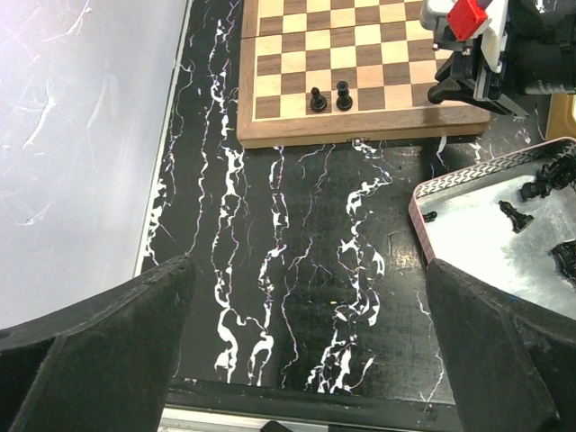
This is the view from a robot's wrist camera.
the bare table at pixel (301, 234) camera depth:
44.4 cm.
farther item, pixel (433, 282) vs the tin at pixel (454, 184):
The tin at pixel (454, 184).
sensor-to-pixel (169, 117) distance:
52.8 cm.
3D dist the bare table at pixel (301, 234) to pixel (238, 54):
26.9 cm.
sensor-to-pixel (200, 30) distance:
55.8 cm.
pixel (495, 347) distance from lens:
8.9 cm.
